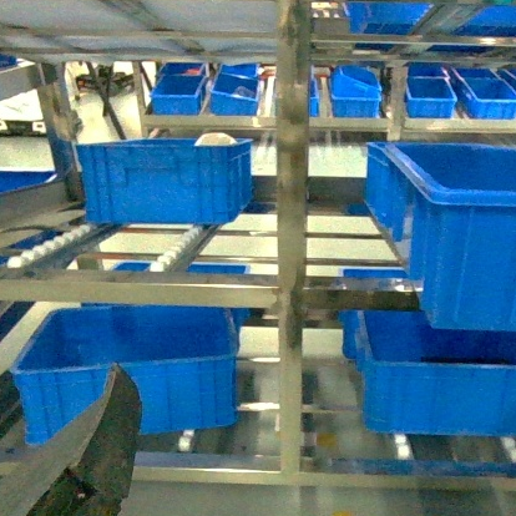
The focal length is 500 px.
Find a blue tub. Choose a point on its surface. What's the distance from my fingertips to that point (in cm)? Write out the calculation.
Where the fingertips would meet: pixel (351, 393), depth ~ 10.0 cm
Blue tub: pixel (190, 396), depth ~ 102.7 cm
Ahead = object depth - fingertip depth = 102.7 - 10.0 = 92.7 cm
Right of the fingertips ~ -25.0 cm
Down from the fingertips ~ 21.7 cm
Total distance = sqrt(ahead**2 + right**2 + down**2) = sqrt(92.7**2 + (-25.0)**2 + 21.7**2) = 98.4 cm
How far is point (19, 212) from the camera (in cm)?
119.7
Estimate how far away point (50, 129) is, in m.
1.355
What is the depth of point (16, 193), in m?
1.183
